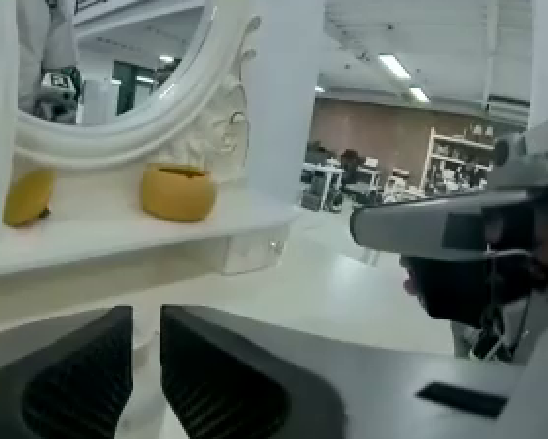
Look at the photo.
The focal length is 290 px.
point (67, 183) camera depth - 27 cm.
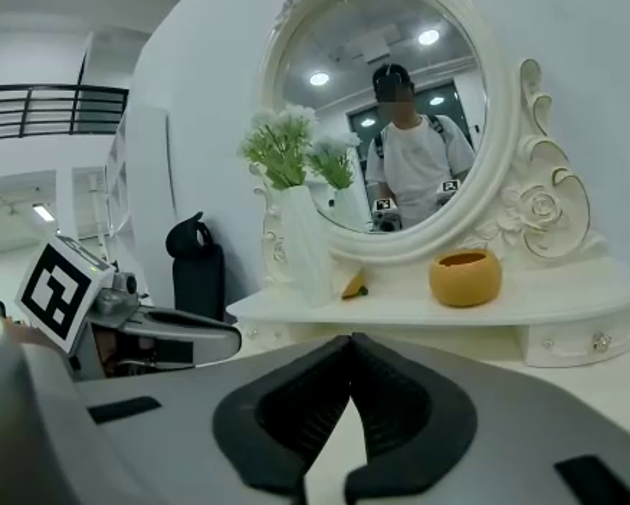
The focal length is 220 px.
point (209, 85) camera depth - 78 cm.
